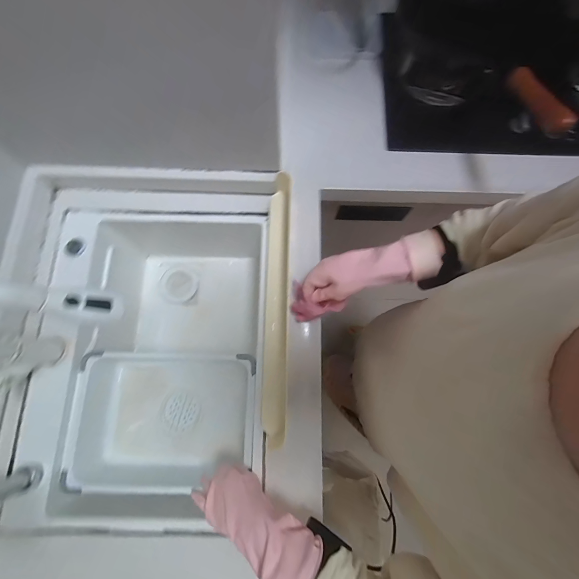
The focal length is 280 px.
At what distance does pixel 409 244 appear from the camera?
1.409 ft

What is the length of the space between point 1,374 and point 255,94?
68.0cm

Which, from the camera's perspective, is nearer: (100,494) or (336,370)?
(100,494)

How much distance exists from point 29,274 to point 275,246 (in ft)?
1.619

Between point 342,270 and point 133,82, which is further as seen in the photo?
point 133,82

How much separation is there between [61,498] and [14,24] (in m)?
0.852

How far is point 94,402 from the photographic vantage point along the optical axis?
1.934 feet

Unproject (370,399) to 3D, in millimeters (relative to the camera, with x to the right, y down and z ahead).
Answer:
(135, 183, 460)

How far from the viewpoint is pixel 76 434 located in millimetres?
539

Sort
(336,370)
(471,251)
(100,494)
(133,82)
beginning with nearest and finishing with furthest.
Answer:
(471,251)
(100,494)
(133,82)
(336,370)

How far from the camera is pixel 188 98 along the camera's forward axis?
0.589m

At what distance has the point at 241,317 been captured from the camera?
811 millimetres

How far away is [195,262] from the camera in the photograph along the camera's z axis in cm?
79.3

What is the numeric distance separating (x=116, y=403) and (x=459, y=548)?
2.115 feet

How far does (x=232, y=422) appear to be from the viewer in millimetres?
638

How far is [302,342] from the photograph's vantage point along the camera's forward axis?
571 millimetres

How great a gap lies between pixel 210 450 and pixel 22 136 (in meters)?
0.810

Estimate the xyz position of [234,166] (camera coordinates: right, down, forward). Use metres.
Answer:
(-0.142, -0.315, 0.713)

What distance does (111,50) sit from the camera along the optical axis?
1.752 ft

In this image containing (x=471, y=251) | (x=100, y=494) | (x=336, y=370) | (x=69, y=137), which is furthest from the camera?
(x=336, y=370)

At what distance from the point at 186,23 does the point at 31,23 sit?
0.295m

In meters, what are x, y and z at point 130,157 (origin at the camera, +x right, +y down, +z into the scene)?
(-0.392, -0.326, 0.685)
